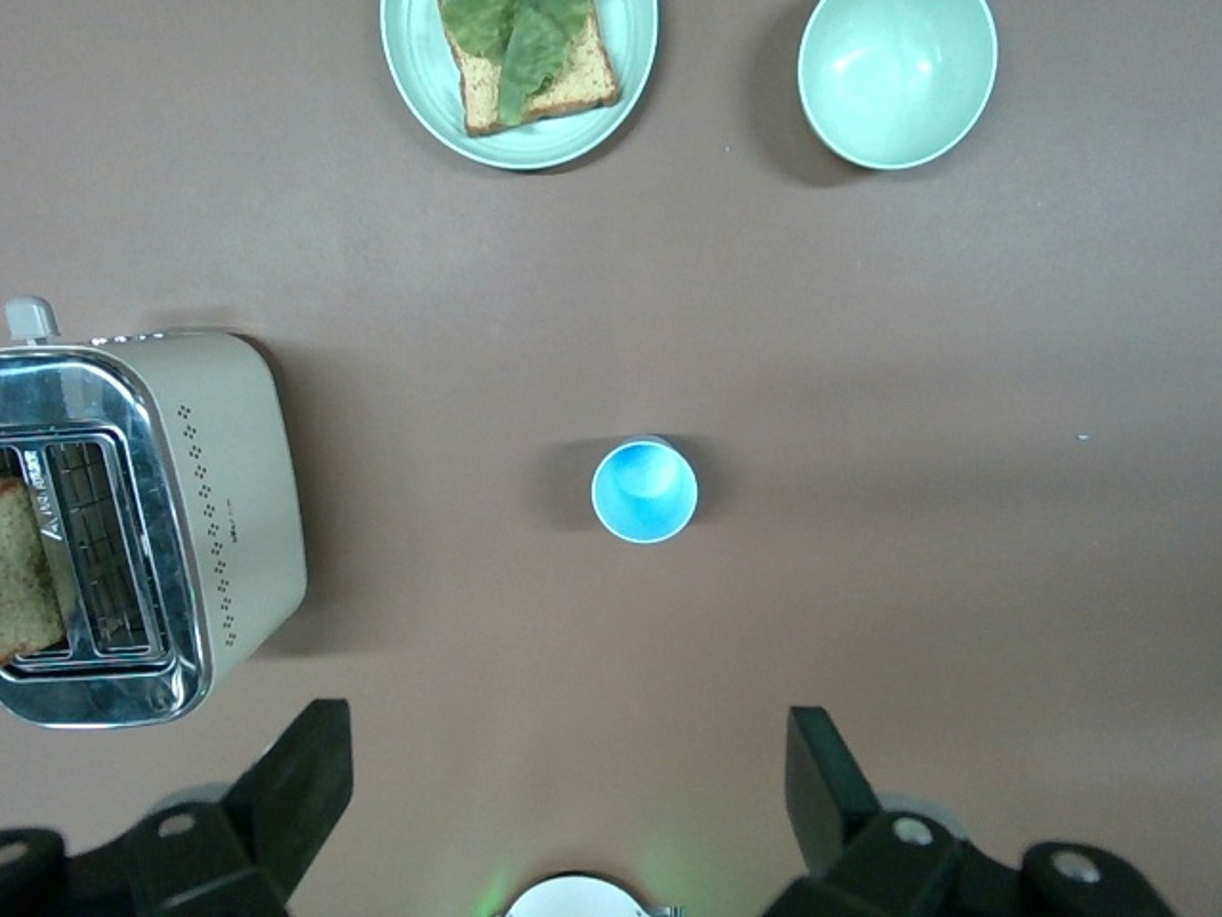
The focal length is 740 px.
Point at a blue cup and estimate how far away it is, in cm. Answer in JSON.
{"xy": [642, 491], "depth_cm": 61.9}
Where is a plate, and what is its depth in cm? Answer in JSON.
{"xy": [413, 37], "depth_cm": 53.6}
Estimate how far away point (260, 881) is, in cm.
9.0
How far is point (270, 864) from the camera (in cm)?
11.8
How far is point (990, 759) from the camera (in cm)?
68.6
